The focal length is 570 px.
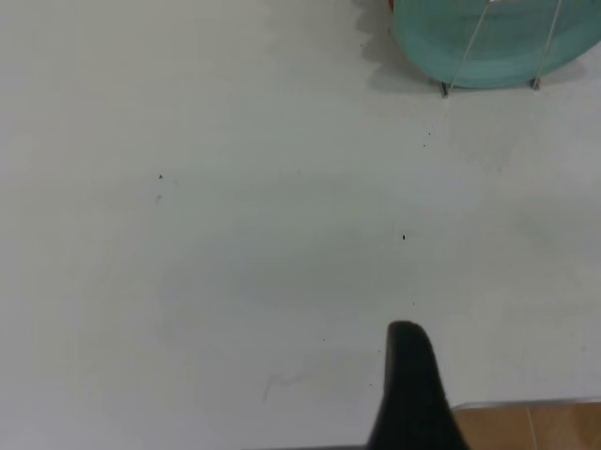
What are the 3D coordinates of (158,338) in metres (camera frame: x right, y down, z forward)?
(-0.112, 0.081, 0.437)

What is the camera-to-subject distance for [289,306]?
445 millimetres

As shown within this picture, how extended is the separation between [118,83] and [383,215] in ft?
0.934

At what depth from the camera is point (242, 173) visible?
0.502 meters

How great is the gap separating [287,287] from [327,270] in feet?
0.112

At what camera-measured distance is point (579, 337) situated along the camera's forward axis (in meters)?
0.427

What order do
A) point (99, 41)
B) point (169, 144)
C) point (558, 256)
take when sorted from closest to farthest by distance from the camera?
point (558, 256), point (169, 144), point (99, 41)

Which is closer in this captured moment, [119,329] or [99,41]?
[119,329]

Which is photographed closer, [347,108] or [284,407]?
[284,407]

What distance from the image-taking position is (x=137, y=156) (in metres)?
0.514

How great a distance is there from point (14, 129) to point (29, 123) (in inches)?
0.56

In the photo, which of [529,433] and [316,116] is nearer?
[529,433]

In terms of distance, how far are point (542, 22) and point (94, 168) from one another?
0.400 meters

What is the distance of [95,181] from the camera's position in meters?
0.504

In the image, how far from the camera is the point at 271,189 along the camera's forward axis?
0.494 m

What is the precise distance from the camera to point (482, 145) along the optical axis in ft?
1.663

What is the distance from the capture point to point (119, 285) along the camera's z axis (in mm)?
458

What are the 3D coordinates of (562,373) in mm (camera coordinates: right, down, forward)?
(183, 102, 415)

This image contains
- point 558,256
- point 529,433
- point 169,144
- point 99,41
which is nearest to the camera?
point 529,433

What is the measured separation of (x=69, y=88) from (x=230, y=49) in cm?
15.7

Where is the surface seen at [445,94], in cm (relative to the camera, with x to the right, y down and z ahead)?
(12.8, -12.8, 53.4)

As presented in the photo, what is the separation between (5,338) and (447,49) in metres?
0.430

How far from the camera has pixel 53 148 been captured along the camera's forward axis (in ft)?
1.710
